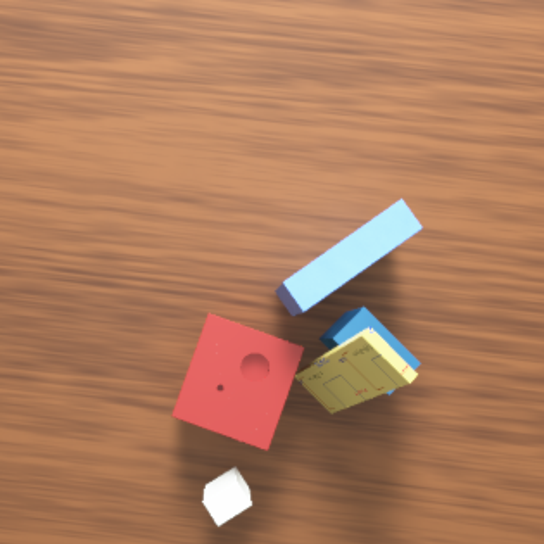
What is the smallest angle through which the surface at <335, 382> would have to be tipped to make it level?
71 deg
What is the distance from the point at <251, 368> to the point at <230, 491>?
10.2 cm
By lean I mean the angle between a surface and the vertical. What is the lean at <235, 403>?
90 deg
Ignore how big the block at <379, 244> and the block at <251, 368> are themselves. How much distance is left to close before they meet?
2.5 cm
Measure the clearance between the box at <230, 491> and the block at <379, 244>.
14.5 cm
